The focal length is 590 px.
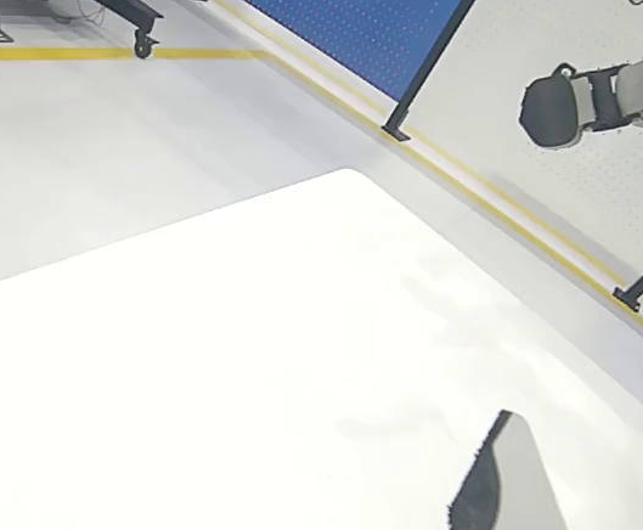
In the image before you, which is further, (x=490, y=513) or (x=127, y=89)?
(x=127, y=89)

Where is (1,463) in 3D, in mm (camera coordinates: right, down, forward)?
(-161, 98, 261)

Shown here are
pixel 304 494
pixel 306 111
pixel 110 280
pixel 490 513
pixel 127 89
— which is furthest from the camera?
pixel 306 111

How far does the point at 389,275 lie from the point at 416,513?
1.007 feet

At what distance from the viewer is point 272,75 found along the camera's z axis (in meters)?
3.253

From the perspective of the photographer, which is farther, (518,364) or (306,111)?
(306,111)

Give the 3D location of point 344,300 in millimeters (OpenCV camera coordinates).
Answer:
(22, 34, 576)

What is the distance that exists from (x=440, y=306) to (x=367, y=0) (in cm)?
305.1

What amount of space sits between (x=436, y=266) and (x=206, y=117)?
6.173 ft

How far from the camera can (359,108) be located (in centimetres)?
350.7

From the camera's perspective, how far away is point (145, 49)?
2.601m

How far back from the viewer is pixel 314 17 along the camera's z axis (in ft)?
11.609

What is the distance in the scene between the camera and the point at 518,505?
101mm

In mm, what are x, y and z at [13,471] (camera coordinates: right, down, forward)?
(-155, 102, 262)

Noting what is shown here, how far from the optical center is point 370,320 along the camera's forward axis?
0.572 meters

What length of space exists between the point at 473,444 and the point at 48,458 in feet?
1.183

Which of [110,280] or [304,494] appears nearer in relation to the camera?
[304,494]

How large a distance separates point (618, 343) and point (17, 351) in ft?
9.174

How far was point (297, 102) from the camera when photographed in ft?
10.201

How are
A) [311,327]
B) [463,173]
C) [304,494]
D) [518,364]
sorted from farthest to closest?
[463,173] → [518,364] → [311,327] → [304,494]

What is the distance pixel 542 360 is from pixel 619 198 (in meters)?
2.688

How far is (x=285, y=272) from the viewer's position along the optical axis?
21.93 inches

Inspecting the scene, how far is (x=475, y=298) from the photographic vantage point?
735 mm
